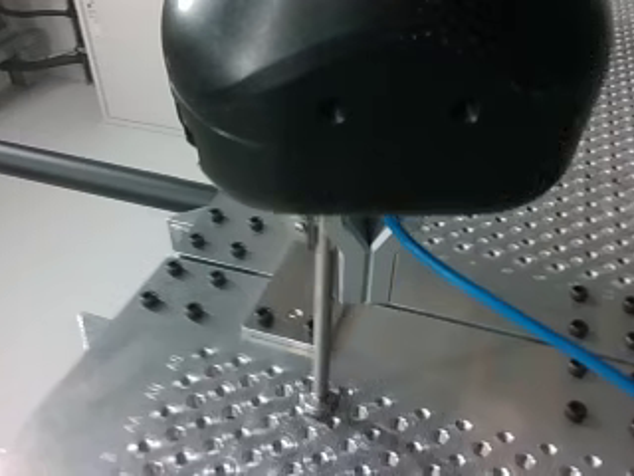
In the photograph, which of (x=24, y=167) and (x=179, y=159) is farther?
(x=179, y=159)

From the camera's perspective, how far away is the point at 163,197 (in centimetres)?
50.9

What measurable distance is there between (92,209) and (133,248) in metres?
0.22

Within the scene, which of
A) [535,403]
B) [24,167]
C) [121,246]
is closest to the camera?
[535,403]

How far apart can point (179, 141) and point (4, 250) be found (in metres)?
0.60

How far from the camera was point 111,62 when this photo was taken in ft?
5.94

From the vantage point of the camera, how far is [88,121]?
196.7 cm

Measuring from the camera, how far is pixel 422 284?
1.224 feet

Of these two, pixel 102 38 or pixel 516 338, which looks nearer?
pixel 516 338

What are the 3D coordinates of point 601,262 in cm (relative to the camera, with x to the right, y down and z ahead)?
(18.4, 1.6, 39.1)

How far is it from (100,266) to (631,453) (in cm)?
136.3

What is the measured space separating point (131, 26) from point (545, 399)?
5.537 feet

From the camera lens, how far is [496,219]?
42.8cm

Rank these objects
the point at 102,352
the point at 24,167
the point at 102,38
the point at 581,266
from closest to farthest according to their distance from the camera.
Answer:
the point at 102,352
the point at 581,266
the point at 24,167
the point at 102,38

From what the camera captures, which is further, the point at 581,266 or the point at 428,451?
the point at 581,266

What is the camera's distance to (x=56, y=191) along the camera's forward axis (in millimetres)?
1704

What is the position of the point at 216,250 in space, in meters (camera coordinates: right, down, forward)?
(-0.066, 0.009, 0.397)

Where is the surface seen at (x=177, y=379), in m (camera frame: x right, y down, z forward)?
(-0.073, 0.074, 0.313)

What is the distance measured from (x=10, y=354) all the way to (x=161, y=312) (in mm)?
1089

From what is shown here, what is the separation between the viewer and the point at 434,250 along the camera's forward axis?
0.40 meters

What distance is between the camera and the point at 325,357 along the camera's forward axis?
278mm

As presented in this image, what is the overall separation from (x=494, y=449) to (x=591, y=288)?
0.14m

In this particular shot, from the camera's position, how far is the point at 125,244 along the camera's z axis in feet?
5.02
